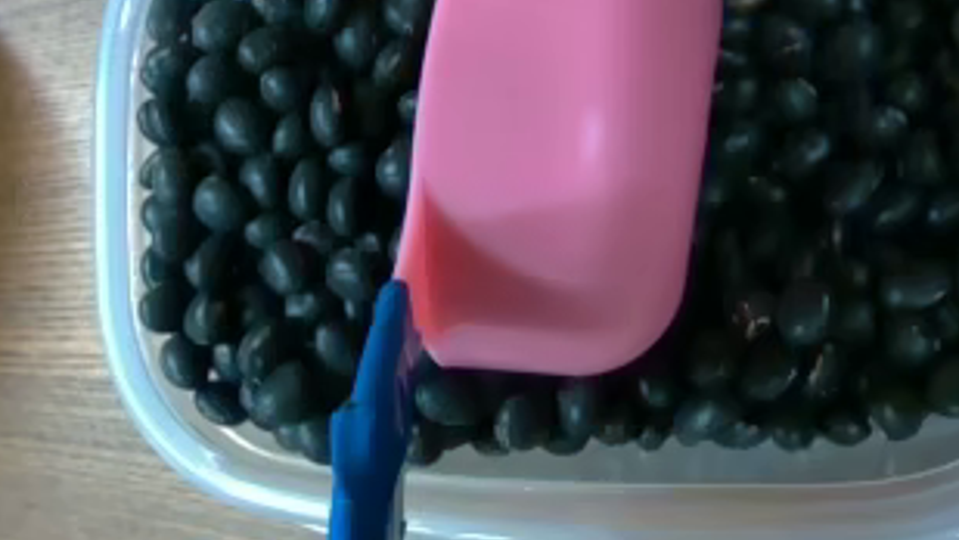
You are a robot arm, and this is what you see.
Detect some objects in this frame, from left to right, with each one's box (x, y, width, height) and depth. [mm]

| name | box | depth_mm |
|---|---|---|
| black bean | [192, 382, 53, 43] | 171 |
| black bean | [261, 239, 59, 59] | 165 |
| black bean | [326, 177, 37, 59] | 162 |
| black bean | [413, 372, 71, 56] | 163 |
| black bean | [869, 382, 56, 59] | 146 |

